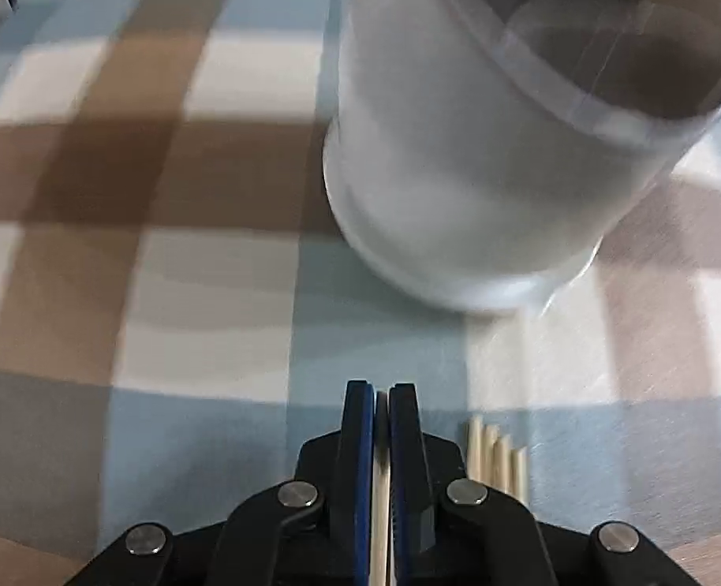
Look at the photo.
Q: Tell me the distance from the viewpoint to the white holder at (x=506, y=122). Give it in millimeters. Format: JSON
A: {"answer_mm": 90}
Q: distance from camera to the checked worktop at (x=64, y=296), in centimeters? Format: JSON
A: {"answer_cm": 16.6}
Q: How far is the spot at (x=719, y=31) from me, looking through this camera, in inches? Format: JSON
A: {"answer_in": 3.8}
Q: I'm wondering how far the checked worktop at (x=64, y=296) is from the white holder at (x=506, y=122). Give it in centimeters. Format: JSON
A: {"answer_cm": 16.8}
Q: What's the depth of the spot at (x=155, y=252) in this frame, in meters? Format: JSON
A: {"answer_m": 0.178}
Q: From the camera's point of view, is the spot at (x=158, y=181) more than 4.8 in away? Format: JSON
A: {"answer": true}
